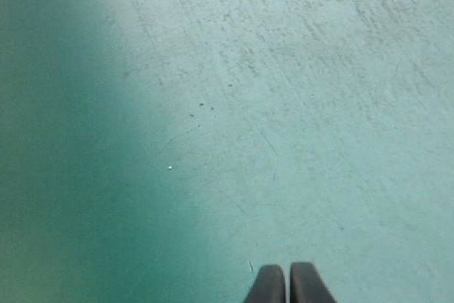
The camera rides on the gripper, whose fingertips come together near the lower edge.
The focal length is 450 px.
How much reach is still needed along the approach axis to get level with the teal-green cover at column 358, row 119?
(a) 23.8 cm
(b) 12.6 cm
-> a
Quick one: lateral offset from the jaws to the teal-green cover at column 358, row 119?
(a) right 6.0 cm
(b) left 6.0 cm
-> a
